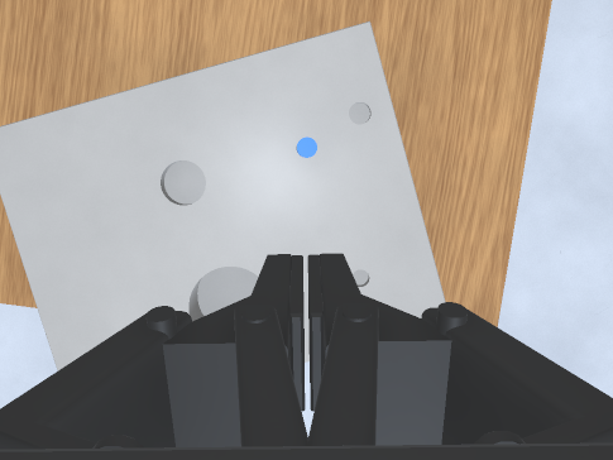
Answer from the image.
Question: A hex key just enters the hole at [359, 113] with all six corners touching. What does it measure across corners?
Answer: 11 mm

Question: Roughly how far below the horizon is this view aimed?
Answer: 82°

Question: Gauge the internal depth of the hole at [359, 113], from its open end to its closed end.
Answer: 3 mm

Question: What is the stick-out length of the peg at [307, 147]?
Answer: 16 mm

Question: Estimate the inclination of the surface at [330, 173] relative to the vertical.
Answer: 90°

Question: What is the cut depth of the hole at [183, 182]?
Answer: 7 mm

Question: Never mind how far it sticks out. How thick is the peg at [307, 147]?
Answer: 10 mm

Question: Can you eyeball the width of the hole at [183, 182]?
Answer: 23 mm

